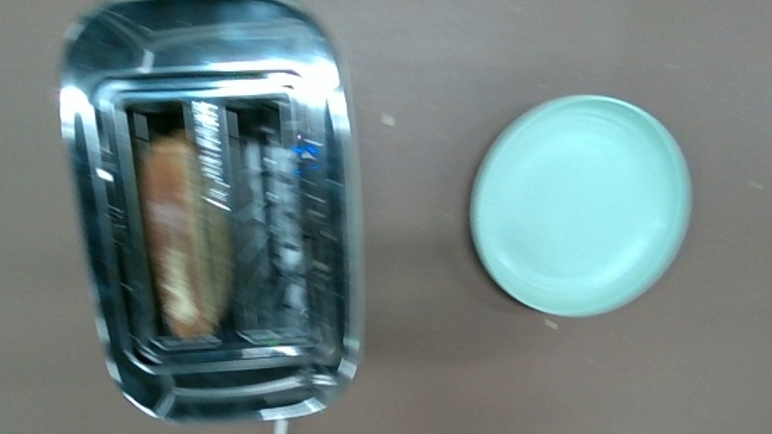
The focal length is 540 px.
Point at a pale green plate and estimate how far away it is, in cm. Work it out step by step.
Location: (582, 199)
Endpoints: (581, 95), (581, 315)
Size in the image = 315 - 95 = 220 px
Physical size ≈ 20.0 cm
Depth = focal length × physical size / size in the image = 540 × 20.0 / 220 = 49.1 cm
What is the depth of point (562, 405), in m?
0.559
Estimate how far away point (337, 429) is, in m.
0.541
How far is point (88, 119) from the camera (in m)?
0.282
